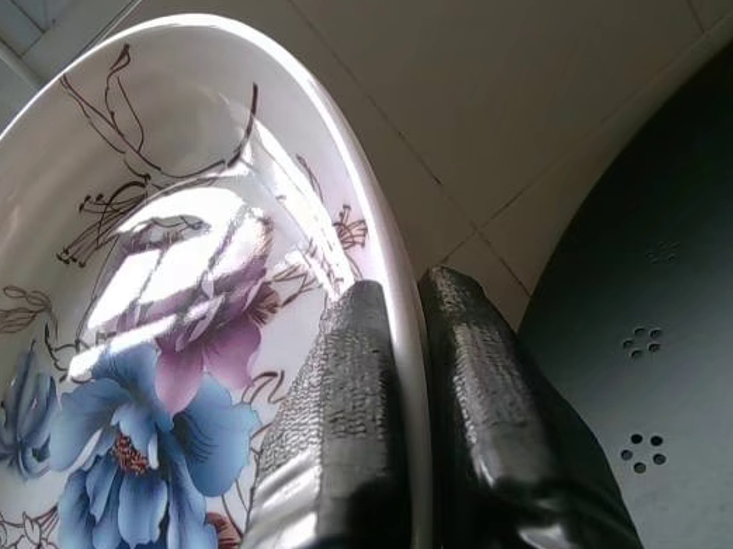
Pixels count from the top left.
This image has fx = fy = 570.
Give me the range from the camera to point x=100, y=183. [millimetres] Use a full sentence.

The distance between the camera and point x=100, y=183 comes out to 181 mm.

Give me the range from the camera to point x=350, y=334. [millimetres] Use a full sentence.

The distance between the camera and point x=350, y=334 comes out to 72 mm.

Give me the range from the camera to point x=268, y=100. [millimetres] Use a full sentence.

The distance between the camera and point x=268, y=100 comes out to 124 mm.

